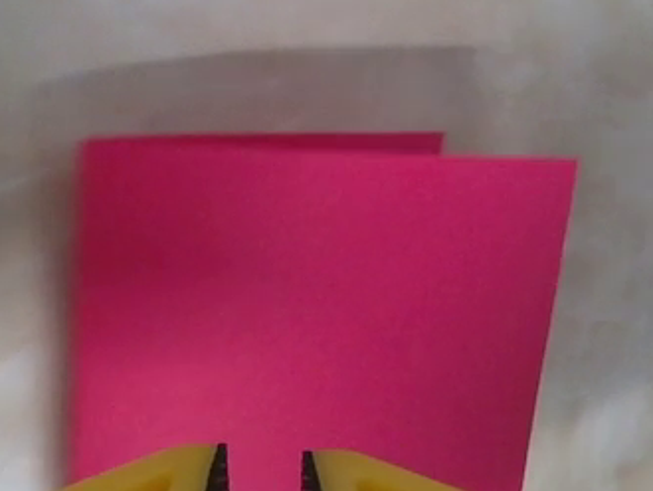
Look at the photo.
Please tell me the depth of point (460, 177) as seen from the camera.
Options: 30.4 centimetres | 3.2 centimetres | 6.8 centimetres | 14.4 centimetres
14.4 centimetres

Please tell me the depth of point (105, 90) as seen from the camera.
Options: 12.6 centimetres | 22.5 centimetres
12.6 centimetres

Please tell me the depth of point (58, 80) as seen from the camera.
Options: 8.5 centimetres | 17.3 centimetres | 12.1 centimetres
12.1 centimetres

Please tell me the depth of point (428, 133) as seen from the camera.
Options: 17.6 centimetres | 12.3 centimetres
17.6 centimetres

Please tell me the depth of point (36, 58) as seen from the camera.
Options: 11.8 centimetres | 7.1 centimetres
11.8 centimetres

